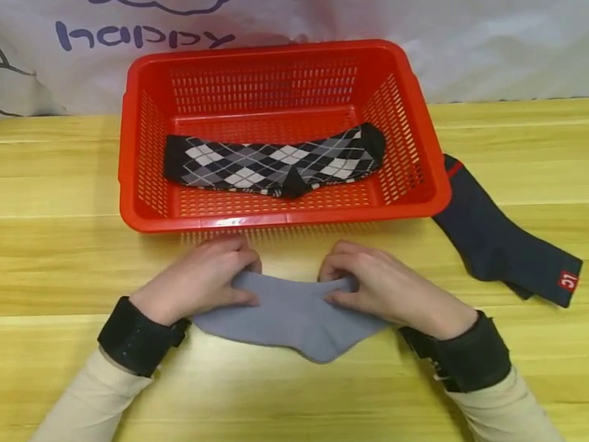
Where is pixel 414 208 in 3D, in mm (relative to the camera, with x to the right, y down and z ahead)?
(122, -15, 444)

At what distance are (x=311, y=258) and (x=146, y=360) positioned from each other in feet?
0.782

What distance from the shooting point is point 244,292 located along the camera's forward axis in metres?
0.450

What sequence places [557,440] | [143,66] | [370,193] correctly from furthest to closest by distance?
1. [370,193]
2. [143,66]
3. [557,440]

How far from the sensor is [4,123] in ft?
1.783

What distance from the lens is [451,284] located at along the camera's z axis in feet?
1.746

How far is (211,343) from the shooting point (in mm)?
464

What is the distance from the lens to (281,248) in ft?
1.679

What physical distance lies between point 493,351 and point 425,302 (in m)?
0.070

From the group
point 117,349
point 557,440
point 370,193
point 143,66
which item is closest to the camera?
point 117,349

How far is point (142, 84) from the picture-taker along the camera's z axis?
48.2 centimetres

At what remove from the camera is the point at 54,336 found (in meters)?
0.444

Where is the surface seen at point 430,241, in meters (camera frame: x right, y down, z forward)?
(0.169, 0.028, 0.550)

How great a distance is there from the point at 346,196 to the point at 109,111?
37.5 cm

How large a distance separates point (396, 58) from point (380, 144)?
12.0 cm

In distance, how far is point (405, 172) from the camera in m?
0.508

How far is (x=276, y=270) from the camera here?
50.7 cm

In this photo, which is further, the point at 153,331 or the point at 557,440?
the point at 557,440

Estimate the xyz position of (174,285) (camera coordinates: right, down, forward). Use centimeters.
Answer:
(-11.7, 7.1, 38.5)

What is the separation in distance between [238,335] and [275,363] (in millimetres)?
53

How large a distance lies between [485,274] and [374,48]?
13.34 inches

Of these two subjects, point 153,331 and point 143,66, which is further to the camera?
point 143,66

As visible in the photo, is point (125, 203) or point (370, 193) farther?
point (370, 193)
